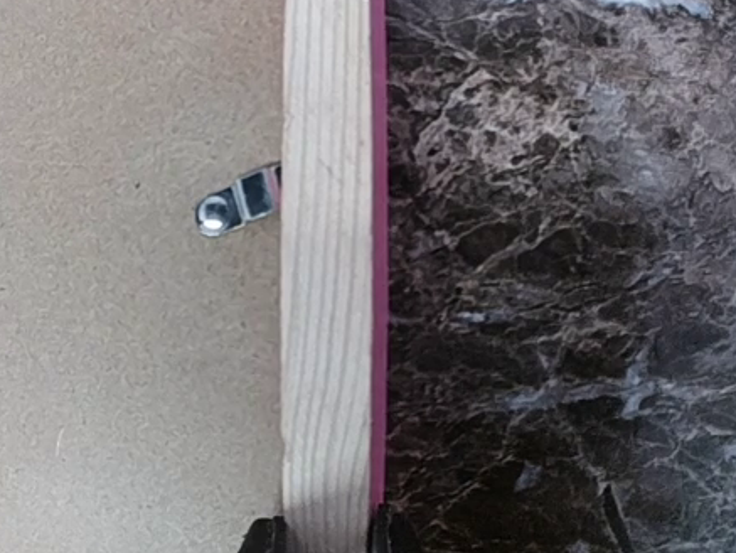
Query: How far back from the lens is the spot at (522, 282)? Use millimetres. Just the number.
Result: 102
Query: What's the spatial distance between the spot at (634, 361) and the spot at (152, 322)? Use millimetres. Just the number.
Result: 90
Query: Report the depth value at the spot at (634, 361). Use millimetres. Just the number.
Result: 99
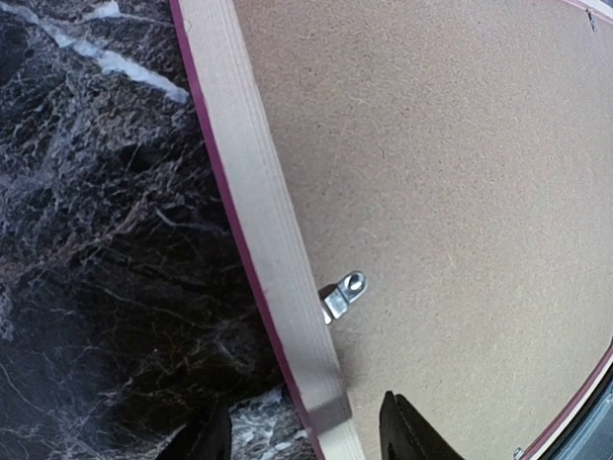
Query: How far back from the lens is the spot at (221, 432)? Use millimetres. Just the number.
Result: 84
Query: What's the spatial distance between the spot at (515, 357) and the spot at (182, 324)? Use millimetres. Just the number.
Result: 159
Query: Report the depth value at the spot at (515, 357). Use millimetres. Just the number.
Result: 145
